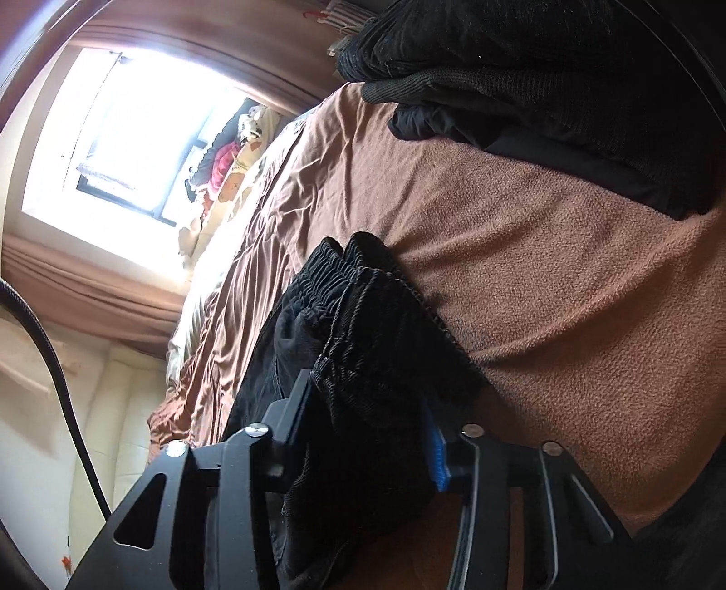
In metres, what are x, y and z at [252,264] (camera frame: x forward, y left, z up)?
(0.536, 0.210, 0.097)

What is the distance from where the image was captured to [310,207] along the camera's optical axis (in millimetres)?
421

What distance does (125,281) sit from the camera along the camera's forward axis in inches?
50.32

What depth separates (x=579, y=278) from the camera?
10.8 centimetres

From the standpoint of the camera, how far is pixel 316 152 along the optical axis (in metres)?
0.45

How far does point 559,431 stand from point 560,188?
12.9cm

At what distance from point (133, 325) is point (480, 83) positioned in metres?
1.94

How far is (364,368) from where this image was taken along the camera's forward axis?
0.11 meters

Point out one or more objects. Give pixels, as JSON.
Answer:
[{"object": "window", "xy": [131, 131]}, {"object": "bunched elastic waistband", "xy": [345, 290]}]

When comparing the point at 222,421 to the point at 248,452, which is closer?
the point at 248,452

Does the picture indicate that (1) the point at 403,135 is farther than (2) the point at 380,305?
Yes

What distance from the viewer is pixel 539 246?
0.428 feet

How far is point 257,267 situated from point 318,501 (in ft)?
1.61

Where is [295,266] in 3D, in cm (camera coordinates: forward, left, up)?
(38.3, 8.7, 6.4)

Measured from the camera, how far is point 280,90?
3.471 ft

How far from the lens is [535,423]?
0.354ft

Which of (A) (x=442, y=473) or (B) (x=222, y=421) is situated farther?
(B) (x=222, y=421)

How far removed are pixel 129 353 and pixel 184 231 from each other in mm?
894
